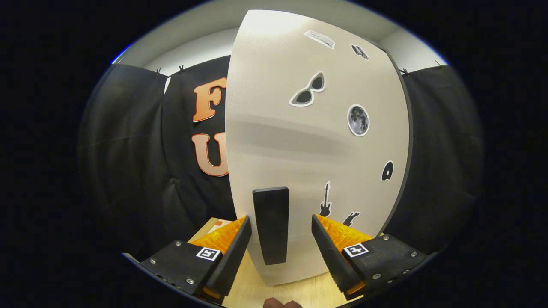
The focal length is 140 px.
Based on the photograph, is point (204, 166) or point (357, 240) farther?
point (204, 166)

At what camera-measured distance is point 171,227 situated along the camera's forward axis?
2.209 feet

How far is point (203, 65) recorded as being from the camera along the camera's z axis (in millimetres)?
677

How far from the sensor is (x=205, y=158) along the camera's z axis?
0.762 meters

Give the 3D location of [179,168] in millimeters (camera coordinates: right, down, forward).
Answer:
(-667, 67, 784)

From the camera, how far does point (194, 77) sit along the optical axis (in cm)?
69.6

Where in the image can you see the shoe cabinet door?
(317, 141)

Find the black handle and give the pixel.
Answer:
(271, 224)

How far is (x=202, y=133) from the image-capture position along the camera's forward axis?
0.741m

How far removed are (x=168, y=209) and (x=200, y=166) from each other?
18.10 inches

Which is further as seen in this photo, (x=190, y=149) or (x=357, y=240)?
(x=190, y=149)

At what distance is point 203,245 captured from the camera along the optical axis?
0.076 m

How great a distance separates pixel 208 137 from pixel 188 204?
0.567m

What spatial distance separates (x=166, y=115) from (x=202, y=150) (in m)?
0.450

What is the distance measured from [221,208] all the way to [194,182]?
27.3 cm

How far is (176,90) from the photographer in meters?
0.708

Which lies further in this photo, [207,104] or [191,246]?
[207,104]

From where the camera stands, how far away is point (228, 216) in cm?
82.3

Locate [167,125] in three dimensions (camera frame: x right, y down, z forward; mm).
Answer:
(-774, -278, 726)
